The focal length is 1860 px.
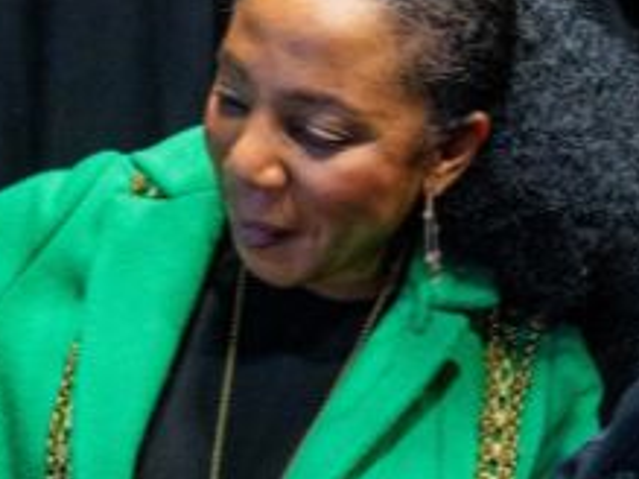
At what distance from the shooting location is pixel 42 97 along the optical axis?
2.11 meters

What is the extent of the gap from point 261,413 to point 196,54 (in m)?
0.56

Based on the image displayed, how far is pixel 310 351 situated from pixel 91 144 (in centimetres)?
51

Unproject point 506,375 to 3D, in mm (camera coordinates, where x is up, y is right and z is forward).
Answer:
(-120, 163, 1645)

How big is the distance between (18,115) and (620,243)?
2.44ft

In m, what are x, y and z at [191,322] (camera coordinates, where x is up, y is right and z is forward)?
(-0.08, -0.12, 1.73)

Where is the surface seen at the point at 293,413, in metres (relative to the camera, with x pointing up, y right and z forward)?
(-0.16, -0.02, 1.68)

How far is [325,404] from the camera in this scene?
5.44ft

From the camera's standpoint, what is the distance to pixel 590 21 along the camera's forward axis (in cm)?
179

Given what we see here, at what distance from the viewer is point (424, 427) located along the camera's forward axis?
163 centimetres

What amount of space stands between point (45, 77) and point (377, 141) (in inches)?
25.3

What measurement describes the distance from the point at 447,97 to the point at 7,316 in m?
0.45

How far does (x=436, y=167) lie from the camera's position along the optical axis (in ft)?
5.46

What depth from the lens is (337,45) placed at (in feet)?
5.10

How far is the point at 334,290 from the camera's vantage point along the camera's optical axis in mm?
1717

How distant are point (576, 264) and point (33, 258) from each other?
1.64ft

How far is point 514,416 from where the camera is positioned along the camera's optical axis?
162cm

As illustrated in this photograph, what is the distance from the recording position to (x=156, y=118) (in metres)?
2.13
